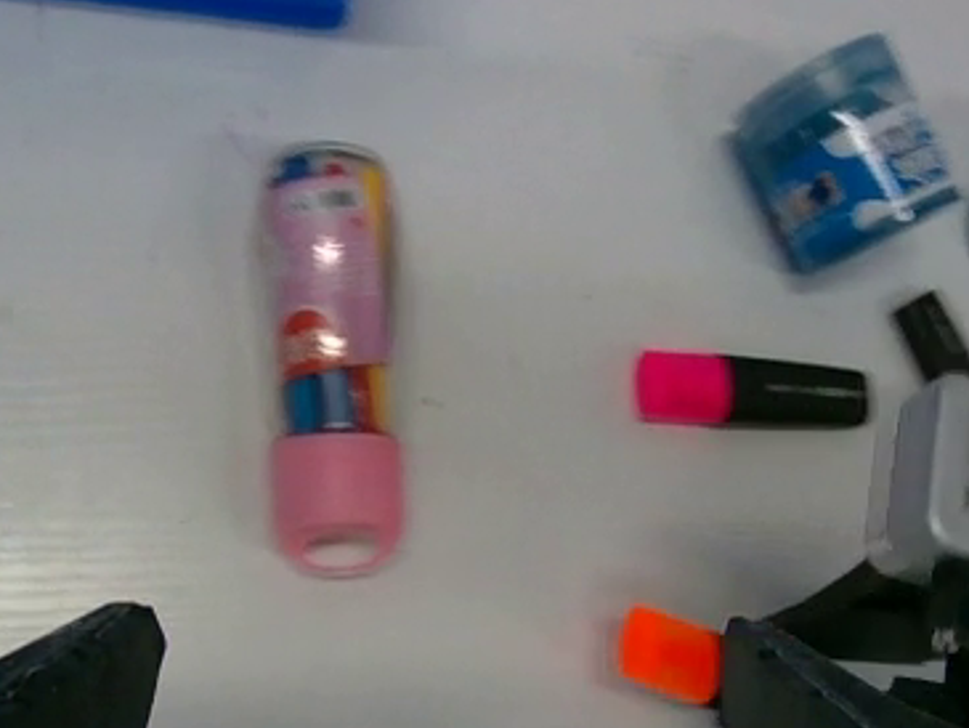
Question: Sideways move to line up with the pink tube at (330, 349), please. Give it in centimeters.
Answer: left by 4.1

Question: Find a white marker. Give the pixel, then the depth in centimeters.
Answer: No white marker in this image.

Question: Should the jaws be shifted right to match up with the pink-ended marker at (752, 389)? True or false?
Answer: True.

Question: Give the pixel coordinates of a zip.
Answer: Zip not visible.

